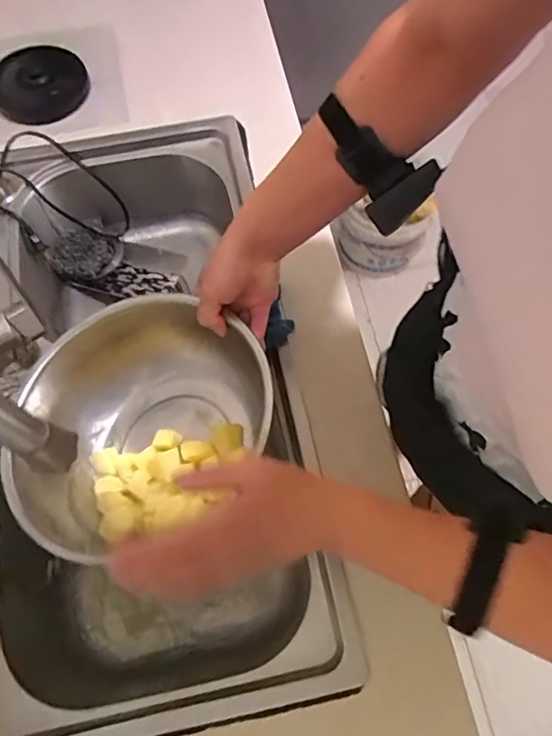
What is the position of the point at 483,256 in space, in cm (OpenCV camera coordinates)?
(13.6, -7.3, 34.8)

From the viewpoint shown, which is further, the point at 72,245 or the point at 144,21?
the point at 144,21

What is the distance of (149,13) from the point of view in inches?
43.91

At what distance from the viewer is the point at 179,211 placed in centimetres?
87.4

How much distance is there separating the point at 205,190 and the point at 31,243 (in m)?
0.270

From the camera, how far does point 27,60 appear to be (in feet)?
2.528

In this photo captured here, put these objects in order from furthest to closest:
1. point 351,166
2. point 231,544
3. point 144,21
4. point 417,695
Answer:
1. point 144,21
2. point 417,695
3. point 351,166
4. point 231,544

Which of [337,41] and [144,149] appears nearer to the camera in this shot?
[144,149]

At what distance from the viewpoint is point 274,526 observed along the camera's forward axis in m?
0.377

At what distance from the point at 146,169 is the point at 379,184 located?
44.9 cm

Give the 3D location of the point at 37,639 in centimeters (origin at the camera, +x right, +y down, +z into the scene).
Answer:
(-28.5, 32.5, 63.8)

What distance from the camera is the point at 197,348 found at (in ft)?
1.912

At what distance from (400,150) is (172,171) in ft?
1.479

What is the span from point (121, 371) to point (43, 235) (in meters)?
0.313

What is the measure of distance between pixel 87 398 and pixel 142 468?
0.102 m

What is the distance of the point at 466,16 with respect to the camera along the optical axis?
1.172 feet

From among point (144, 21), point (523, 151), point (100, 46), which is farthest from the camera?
point (144, 21)

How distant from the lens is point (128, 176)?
2.587ft

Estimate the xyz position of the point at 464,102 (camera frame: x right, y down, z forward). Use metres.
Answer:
(0.150, -0.212, 0.425)

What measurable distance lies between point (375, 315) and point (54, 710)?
112.4cm

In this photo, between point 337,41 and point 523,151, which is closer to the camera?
point 523,151

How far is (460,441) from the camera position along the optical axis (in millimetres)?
472

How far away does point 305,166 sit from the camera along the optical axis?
46.2 cm
